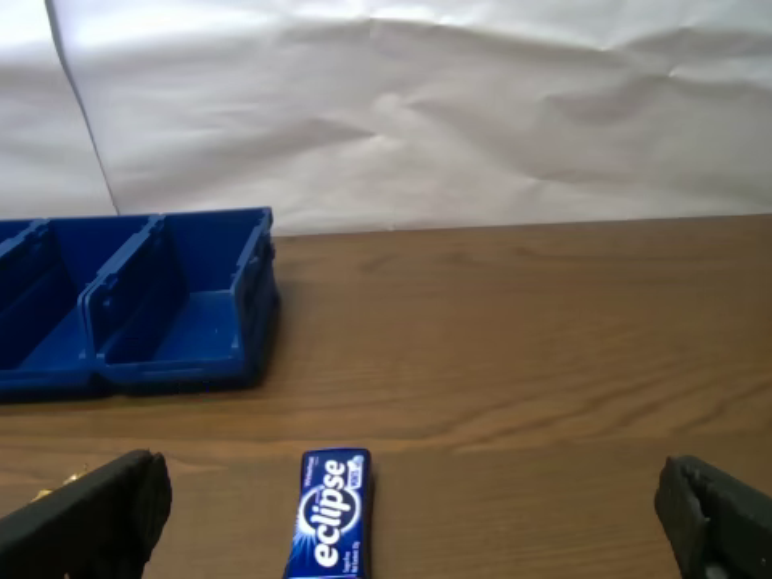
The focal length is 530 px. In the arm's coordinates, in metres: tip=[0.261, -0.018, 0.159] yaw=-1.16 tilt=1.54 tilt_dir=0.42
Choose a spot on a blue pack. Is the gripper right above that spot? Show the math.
Blue pack: pixel (330, 554)
Going straight down, the gripper lands: below the image
Gap right in the image: about -0.045 m
Gap up in the image: about 0.076 m
Image right, in the arm's axes = (cos(yaw), sin(yaw)) = (cos(-1.16), sin(-1.16)) = (0.399, -0.917)
Image up, in the arm's axes = (-sin(yaw), cos(yaw)) = (0.917, 0.399)
Move = gap right * image right + gap up * image up = -0.045 * (0.399, -0.917) + 0.076 * (0.917, 0.399) = (0.052, 0.072) m
Target = tip + move = (0.261, -0.018) + (0.052, 0.072) = (0.313, 0.054) m
Distance to move = sqrt(0.052^2 + 0.072^2) = 0.089 m
Lined up (within 0.02 m)? 0.089 >= 0.02, so no
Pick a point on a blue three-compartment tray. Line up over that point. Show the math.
Blue three-compartment tray: pixel (23, 314)
Going straight down, the gripper lands: below the image
Gap right in the image: about -0.324 m
Gap up in the image: about 0.274 m
Image right, in the arm's axes = (cos(yaw), sin(yaw)) = (cos(-1.16), sin(-1.16)) = (0.399, -0.917)
Image up, in the arm's axes = (-sin(yaw), cos(yaw)) = (0.917, 0.399)
Move = gap right * image right + gap up * image up = -0.324 * (0.399, -0.917) + 0.274 * (0.917, 0.399) = (0.122, 0.406) m
Target = tip + move = (0.261, -0.018) + (0.122, 0.406) = (0.383, 0.388) m
Distance to move = sqrt(0.122^2 + 0.406^2) = 0.424 m
Lined up to begin with (within 0.02 m)? 0.424 >= 0.02, so no
